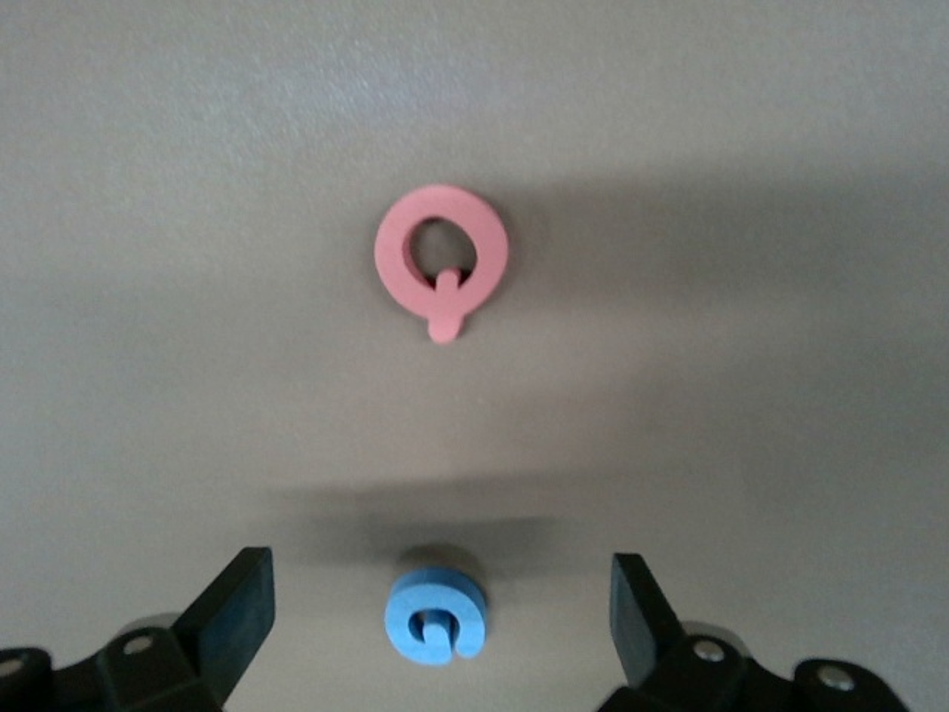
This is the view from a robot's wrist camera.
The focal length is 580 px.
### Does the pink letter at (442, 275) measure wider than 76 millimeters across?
nope

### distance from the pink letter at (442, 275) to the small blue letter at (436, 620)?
Looks like 110 millimeters.

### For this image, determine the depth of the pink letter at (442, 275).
145 millimeters from the camera.

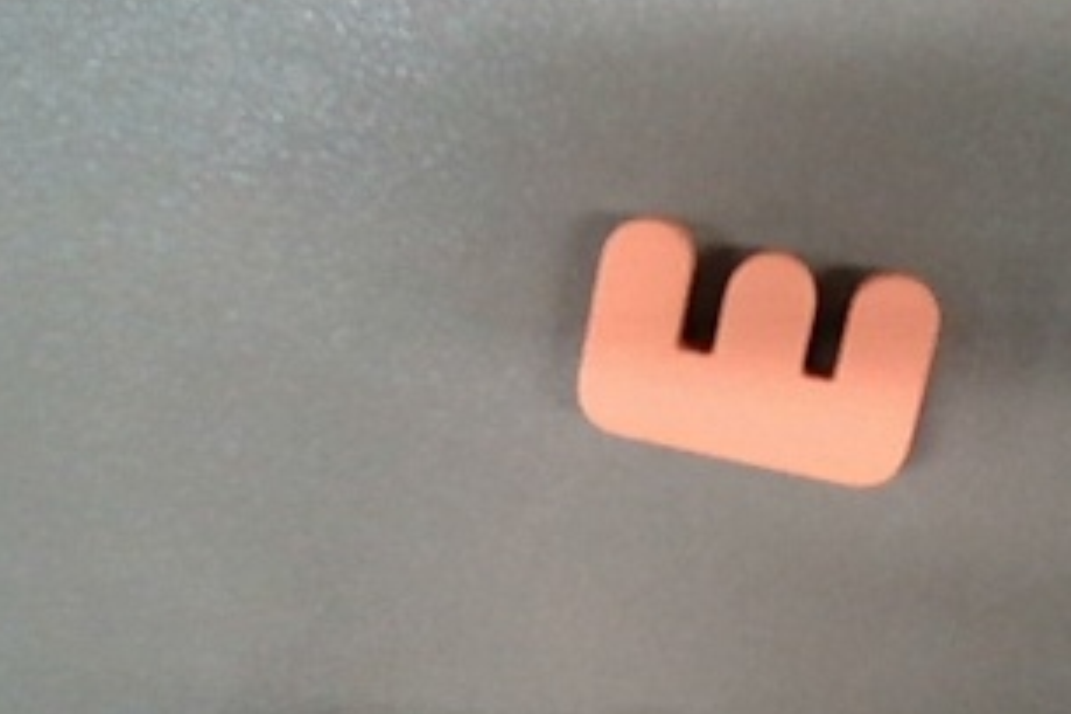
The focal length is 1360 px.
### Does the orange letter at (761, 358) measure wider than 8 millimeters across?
yep

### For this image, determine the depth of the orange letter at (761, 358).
127 millimeters from the camera.

